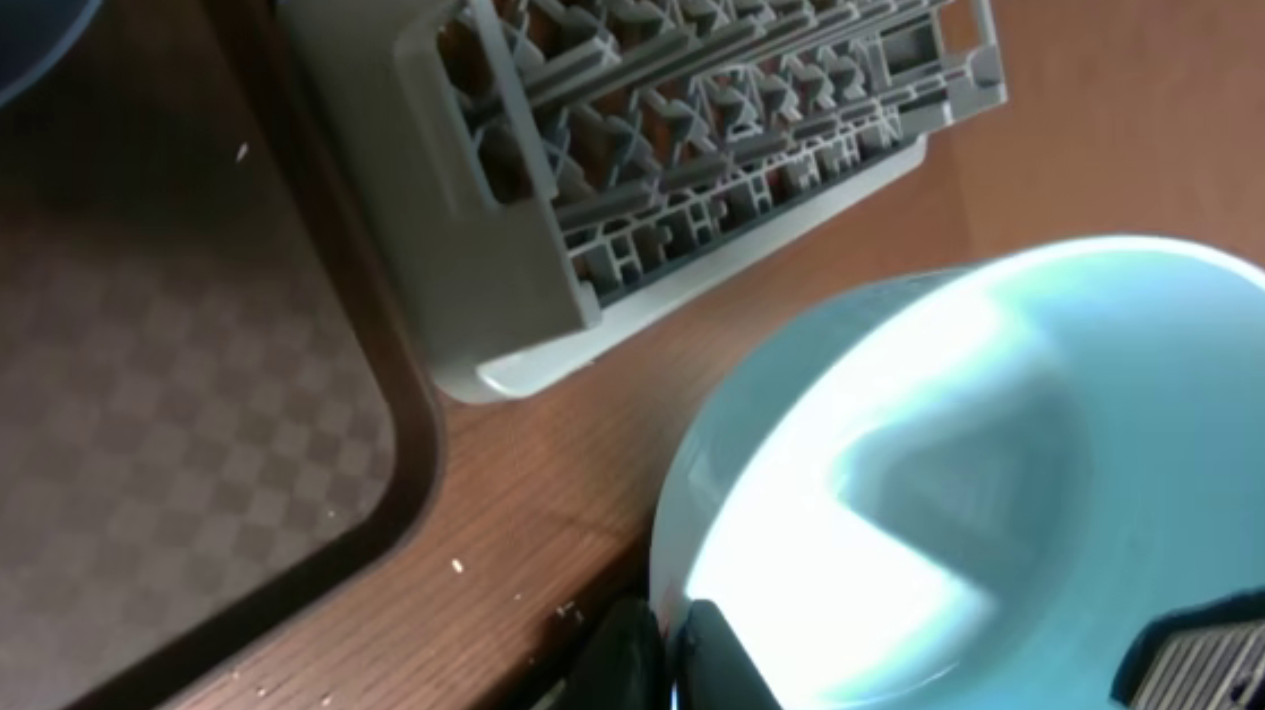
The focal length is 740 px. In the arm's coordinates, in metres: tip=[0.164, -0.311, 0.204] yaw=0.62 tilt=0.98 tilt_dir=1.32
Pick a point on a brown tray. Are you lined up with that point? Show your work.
Brown tray: at (186, 433)
Where the gripper would land if lowered straight down: (163, 523)
Error right in the image ≈ 0.005 m
Error up in the image ≈ 0.030 m
Image right, in the arm's axes = (cos(yaw), sin(yaw)) = (cos(0.62), sin(0.62)) = (0.814, 0.581)
Image up, in the arm's axes = (-sin(yaw), cos(yaw)) = (-0.581, 0.814)
Move = error right × image right + error up × image up = 0.005 × (0.814, 0.581) + 0.030 × (-0.581, 0.814) = (-0.013, 0.027) m
Goal = tip + move = (0.164, -0.311) + (-0.013, 0.027) = (0.151, -0.284) m
Length of the move = √((-0.013)² + 0.027²) = 0.030 m
Lined up (within 0.02 m)? 0.030 ≥ 0.02, so no
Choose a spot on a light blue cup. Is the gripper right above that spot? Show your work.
Light blue cup: at (1037, 451)
Where the gripper would land if lowered straight down: (163, 523)
Error right in the image ≈ 0.090 m
Error up in the image ≈ 0.025 m
Image right, in the arm's axes = (cos(yaw), sin(yaw)) = (cos(0.62), sin(0.62)) = (0.814, 0.581)
Image up, in the arm's axes = (-sin(yaw), cos(yaw)) = (-0.581, 0.814)
Move = error right × image right + error up × image up = 0.090 × (0.814, 0.581) + 0.025 × (-0.581, 0.814) = (0.059, 0.073) m
Goal = tip + move = (0.164, -0.311) + (0.059, 0.073) = (0.223, -0.238) m
Length of the move = √(0.059² + 0.073²) = 0.094 m
Lined up (within 0.02 m)? 0.094 ≥ 0.02, so no
